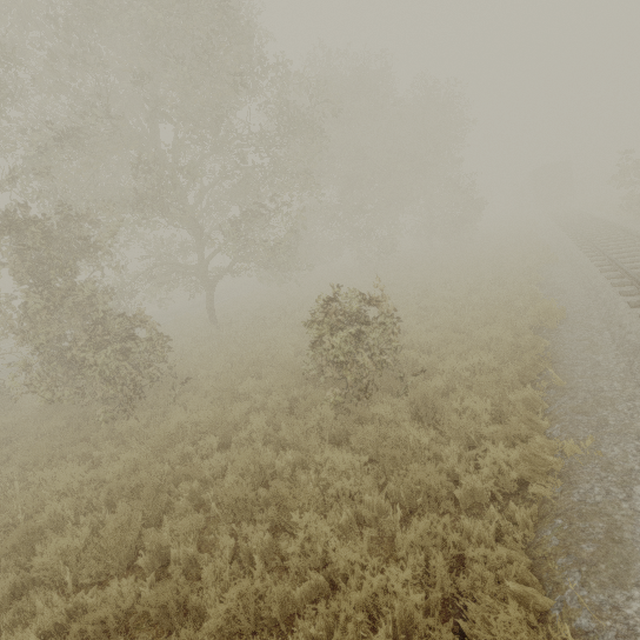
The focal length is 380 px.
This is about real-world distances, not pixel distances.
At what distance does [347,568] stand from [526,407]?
13.1 ft

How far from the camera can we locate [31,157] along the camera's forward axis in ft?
32.4

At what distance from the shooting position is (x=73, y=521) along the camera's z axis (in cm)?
582

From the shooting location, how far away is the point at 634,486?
4087 millimetres

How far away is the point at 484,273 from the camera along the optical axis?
55.3ft

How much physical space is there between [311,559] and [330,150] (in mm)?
23925

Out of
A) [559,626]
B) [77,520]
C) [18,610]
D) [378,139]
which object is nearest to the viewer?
[559,626]

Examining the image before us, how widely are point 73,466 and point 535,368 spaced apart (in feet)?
30.4

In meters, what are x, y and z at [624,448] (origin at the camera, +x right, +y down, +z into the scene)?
(3.61, 1.52, 4.65)

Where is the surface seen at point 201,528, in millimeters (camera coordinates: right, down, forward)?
(-1730, 3030, 5500)

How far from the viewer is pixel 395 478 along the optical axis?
5268mm

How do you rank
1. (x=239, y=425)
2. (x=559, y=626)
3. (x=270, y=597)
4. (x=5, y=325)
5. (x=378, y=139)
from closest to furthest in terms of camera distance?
(x=559, y=626), (x=270, y=597), (x=239, y=425), (x=5, y=325), (x=378, y=139)

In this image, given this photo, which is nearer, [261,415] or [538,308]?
[261,415]

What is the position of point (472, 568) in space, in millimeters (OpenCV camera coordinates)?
(1533, 2511, 3936)

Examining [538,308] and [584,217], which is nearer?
[538,308]

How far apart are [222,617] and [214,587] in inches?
12.7

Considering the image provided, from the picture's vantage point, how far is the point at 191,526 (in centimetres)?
509

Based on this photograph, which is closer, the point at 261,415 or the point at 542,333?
the point at 261,415

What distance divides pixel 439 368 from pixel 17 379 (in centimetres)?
1673

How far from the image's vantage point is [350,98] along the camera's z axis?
24.3 m

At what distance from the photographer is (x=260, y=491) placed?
18.6ft

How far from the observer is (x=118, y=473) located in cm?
641

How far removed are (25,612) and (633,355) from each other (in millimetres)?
9755
